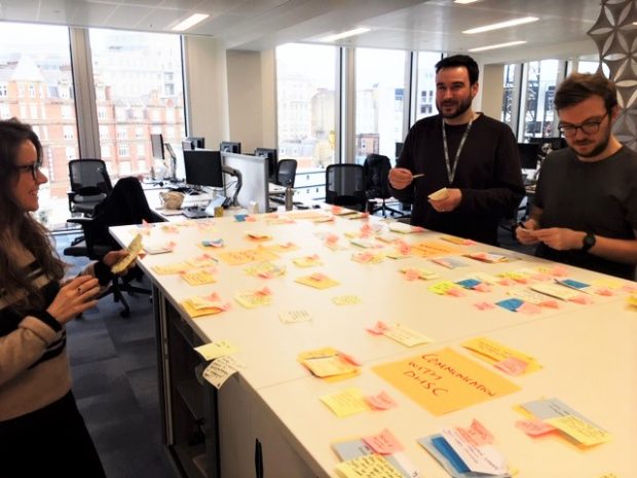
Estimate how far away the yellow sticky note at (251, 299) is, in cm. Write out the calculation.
Opposite edges: (236, 301), (271, 294)
True size ≈ 11.2 cm
Size in the image = √((271 - 236)² + (301 - 294)²) = 36 px
Focal length ≈ 500 px
Depth = focal length × true size / size in the image = 500 × 11.2 / 36 = 155.6 cm
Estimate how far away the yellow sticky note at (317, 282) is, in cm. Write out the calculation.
Opposite edges: (295, 280), (338, 284)
True size ≈ 14.7 cm
Size in the image = √((338 - 295)² + (284 - 280)²) = 43 px
Depth = focal length × true size / size in the image = 500 × 14.7 / 43 = 170.9 cm
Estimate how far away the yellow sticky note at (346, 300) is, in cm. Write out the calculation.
Opposite edges: (332, 301), (360, 299)
True size ≈ 8.4 cm
Size in the image = √((360 - 332)² + (301 - 299)²) = 28 px
Depth = focal length × true size / size in the image = 500 × 8.4 / 28 = 150.0 cm
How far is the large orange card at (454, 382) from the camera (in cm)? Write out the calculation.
Opposite edges: (374, 368), (518, 389)
True size ≈ 30.7 cm
Size in the image = √((518 - 374)² + (389 - 368)²) = 146 px
Depth = focal length × true size / size in the image = 500 × 30.7 / 146 = 105.1 cm
